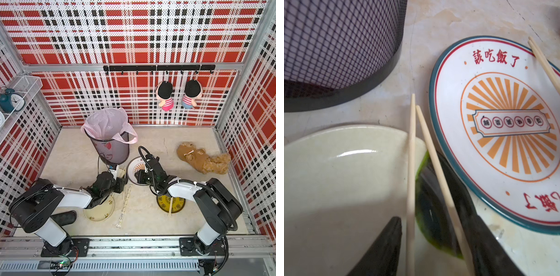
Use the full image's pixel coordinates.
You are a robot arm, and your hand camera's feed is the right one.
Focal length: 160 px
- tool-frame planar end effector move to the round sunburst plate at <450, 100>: 0.015 meters to the right / 0.049 meters up
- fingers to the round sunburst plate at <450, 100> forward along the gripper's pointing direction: 0.089 meters
